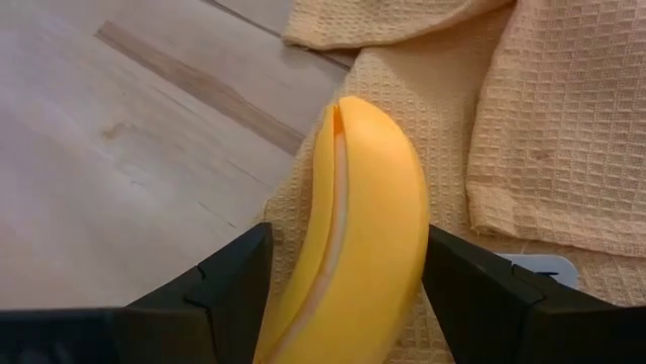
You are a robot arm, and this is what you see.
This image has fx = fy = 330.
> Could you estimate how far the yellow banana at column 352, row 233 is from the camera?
86 millimetres
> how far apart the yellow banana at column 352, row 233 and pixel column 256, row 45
107 millimetres
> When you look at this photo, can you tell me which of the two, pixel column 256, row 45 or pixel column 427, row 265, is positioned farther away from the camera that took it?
Pixel column 256, row 45
